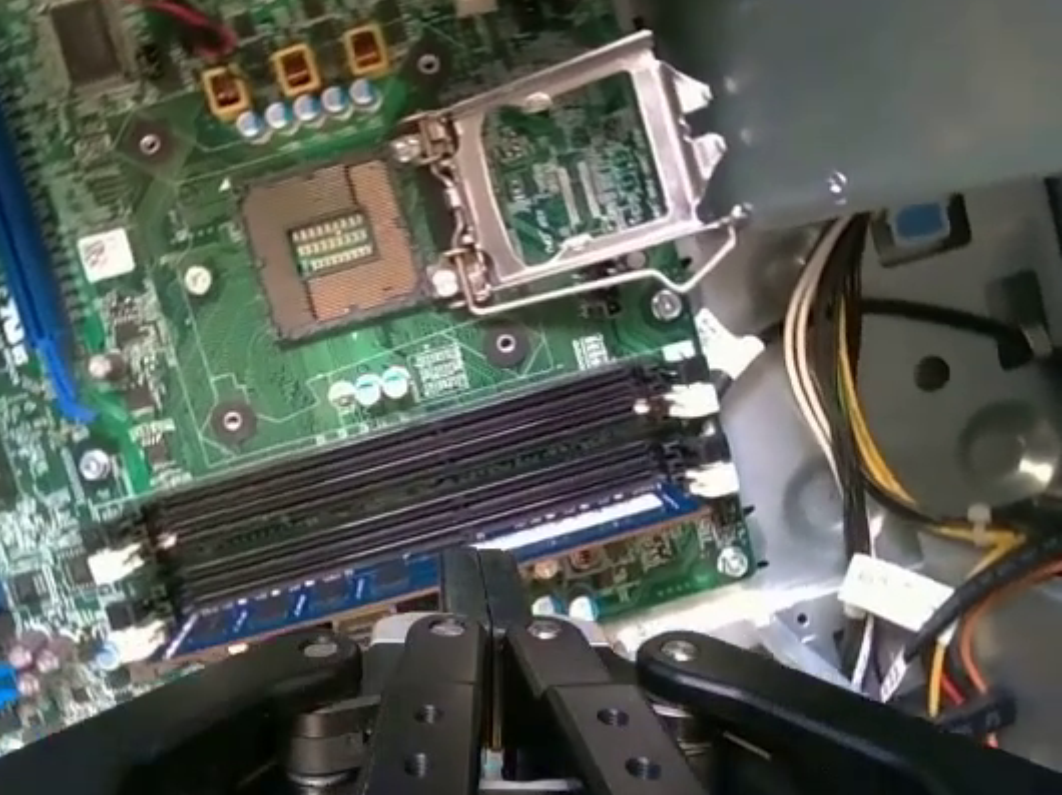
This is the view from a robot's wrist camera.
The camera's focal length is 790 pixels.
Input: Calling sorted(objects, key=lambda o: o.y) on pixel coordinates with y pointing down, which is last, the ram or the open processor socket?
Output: The ram.
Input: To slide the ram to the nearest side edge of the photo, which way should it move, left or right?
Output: Left.
